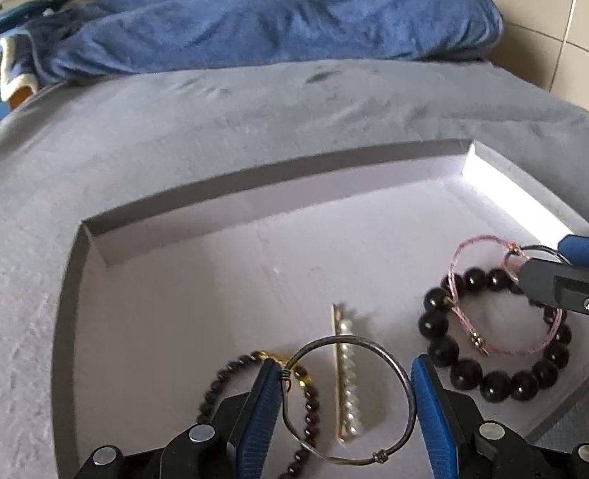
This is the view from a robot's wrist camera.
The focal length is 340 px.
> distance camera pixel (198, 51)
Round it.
72 cm
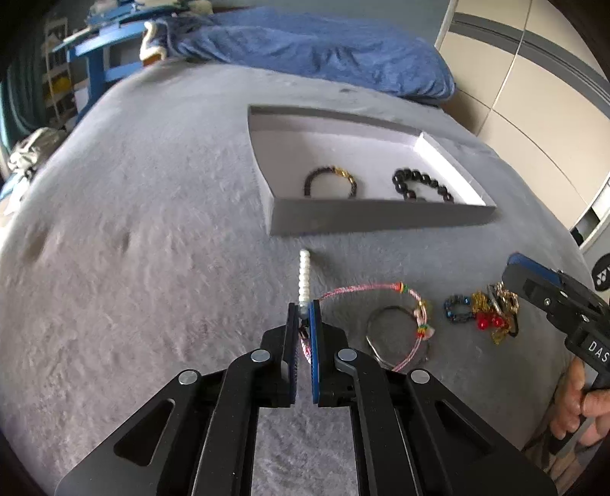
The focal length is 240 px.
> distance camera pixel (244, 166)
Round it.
22 cm
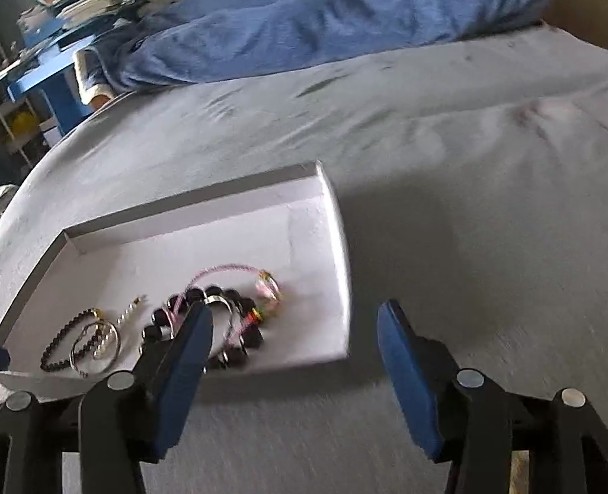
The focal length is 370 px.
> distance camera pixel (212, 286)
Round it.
25 cm
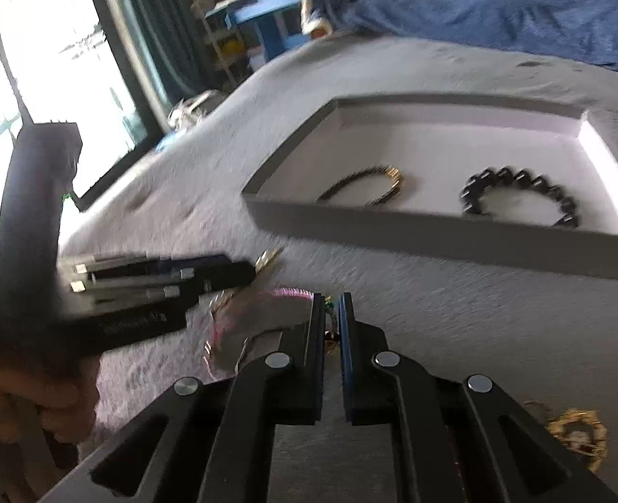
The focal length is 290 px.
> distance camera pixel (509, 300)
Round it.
13 cm
